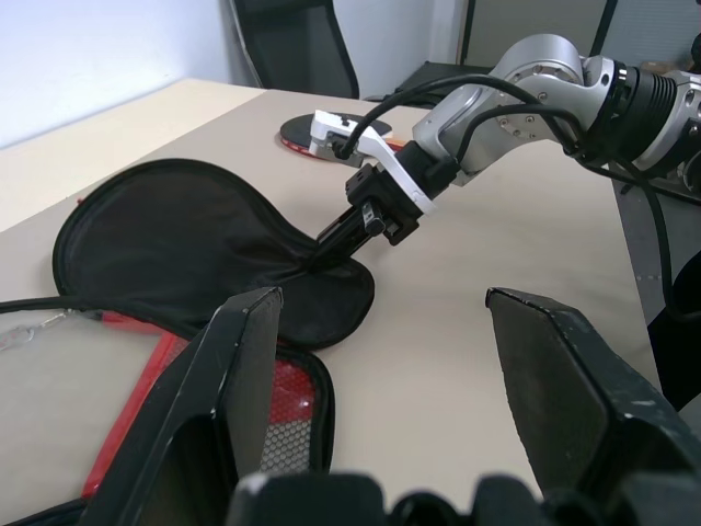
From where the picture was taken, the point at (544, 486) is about 0.07 m away.
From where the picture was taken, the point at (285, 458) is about 0.24 m away.
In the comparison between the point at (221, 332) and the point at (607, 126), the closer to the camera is the point at (221, 332).
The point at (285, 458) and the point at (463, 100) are 0.25 m apart.
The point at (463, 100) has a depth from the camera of 0.29 m.
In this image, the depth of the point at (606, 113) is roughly 0.27 m.
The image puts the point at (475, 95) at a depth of 0.29 m.
